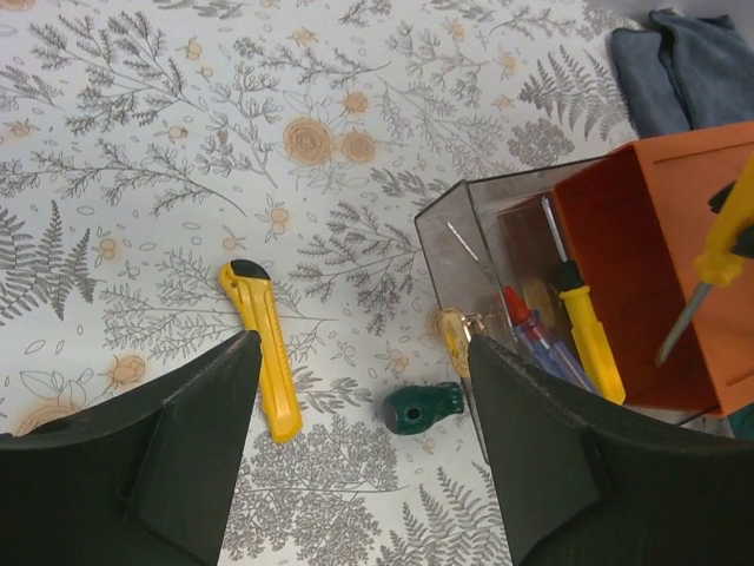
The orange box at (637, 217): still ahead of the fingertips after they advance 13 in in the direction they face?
nope

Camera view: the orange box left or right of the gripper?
For the orange box, it's right.

